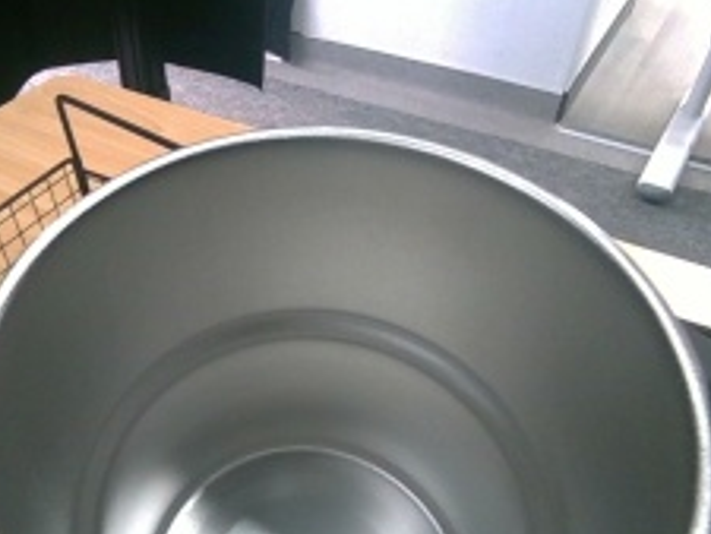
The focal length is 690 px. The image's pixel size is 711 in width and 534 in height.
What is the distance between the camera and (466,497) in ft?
0.335

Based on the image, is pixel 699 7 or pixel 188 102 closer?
pixel 188 102

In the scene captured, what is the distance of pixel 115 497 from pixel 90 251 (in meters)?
0.036

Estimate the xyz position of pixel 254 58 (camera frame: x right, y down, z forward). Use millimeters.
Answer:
(-227, -461, 1519)

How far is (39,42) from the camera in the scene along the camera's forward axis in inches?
53.66

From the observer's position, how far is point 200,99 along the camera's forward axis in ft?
6.352

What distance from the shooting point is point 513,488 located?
0.316 feet

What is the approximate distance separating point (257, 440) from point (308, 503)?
1.3 centimetres

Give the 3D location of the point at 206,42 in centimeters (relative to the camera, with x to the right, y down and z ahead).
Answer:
(-33.1, -49.8, 150.7)

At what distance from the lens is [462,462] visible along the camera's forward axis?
10.3 cm

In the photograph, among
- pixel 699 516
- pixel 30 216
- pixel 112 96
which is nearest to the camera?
pixel 699 516

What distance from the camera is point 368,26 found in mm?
1981

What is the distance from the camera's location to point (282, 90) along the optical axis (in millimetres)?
1998

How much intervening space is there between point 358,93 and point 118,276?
1.958m

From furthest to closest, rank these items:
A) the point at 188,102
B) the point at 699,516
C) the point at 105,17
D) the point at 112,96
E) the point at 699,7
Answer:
the point at 699,7, the point at 188,102, the point at 105,17, the point at 112,96, the point at 699,516

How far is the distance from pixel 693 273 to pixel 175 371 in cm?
41.3

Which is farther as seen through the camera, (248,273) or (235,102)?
(235,102)

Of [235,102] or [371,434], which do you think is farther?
[235,102]

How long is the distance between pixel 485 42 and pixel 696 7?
0.997m

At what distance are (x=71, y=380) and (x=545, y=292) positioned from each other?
6.1 cm

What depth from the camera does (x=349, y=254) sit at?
0.326ft

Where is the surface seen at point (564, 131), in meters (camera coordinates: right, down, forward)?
(0.508, -0.338, 1.849)

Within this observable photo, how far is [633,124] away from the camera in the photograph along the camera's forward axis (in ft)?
6.201
